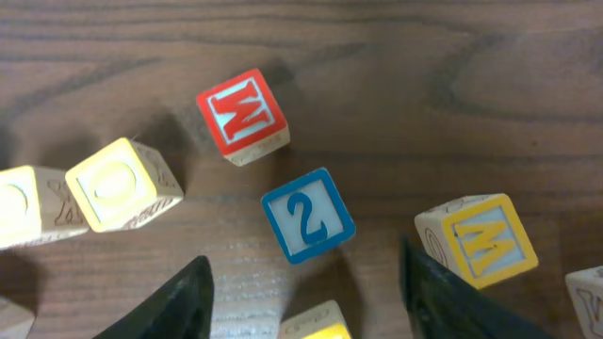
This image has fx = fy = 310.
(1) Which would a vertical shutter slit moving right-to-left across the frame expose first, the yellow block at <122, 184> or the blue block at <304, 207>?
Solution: the blue block
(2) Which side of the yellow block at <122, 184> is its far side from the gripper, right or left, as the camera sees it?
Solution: left
